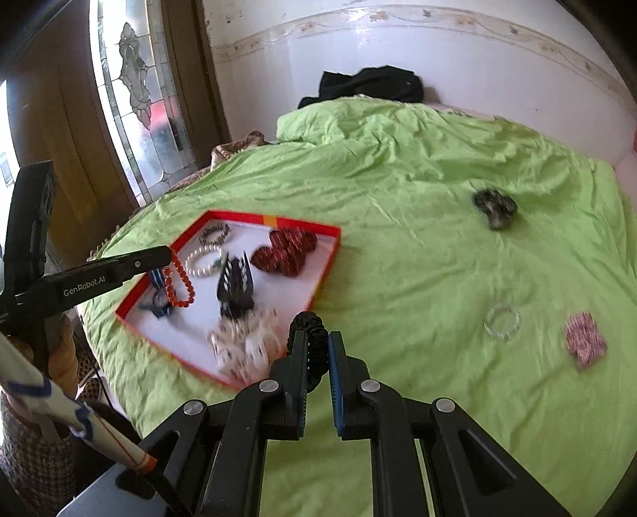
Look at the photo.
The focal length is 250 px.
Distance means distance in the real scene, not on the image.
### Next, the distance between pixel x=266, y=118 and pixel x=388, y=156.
I'd say 79.6 centimetres.

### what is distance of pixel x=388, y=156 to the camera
Maybe 52.8 centimetres.

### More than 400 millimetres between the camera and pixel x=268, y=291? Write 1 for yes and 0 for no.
0

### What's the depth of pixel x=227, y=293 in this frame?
The camera is 26.4 centimetres from pixel x=227, y=293.

